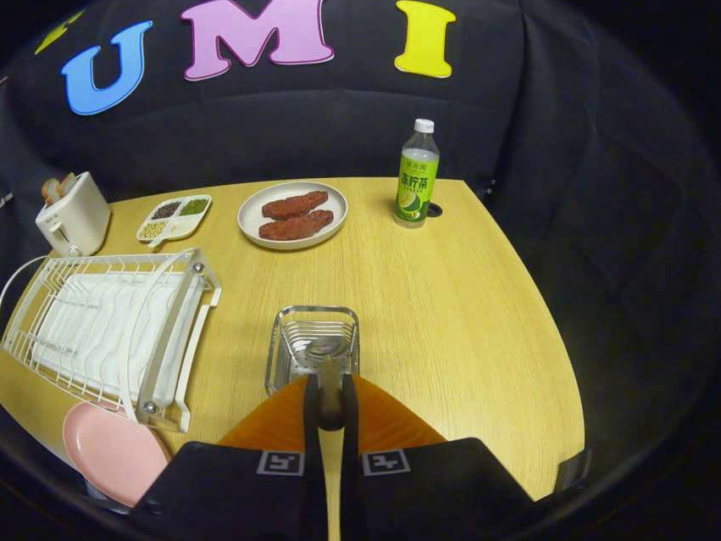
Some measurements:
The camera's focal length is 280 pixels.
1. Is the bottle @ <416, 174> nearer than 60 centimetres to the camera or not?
Yes
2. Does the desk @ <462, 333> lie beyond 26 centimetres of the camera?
Yes
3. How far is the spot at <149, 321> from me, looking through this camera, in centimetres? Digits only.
29.6
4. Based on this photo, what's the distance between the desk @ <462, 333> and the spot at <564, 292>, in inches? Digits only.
24.6
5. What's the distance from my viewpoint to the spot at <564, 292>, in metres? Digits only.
0.690
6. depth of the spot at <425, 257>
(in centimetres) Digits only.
42.6
